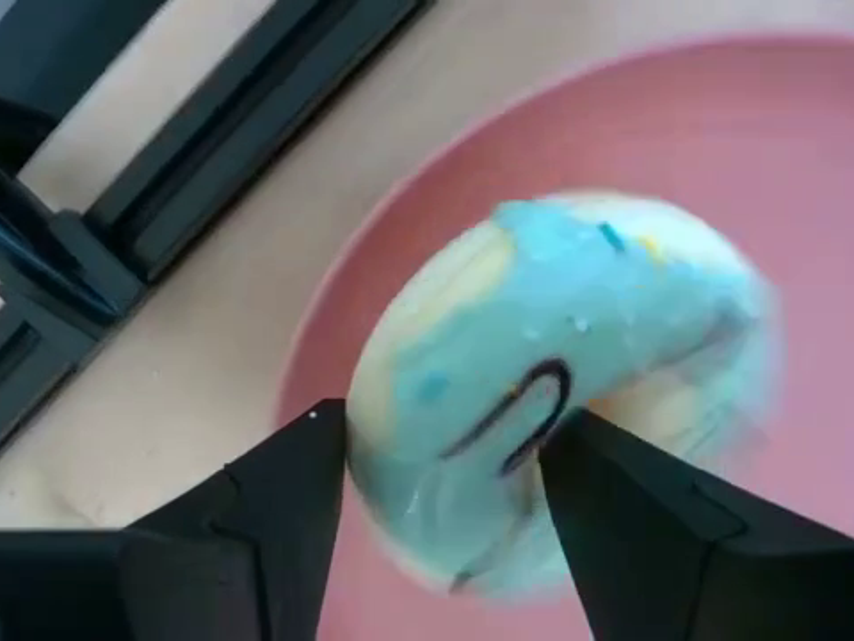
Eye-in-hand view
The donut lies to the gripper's right.
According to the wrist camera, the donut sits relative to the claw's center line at twenty-seven millimetres up.
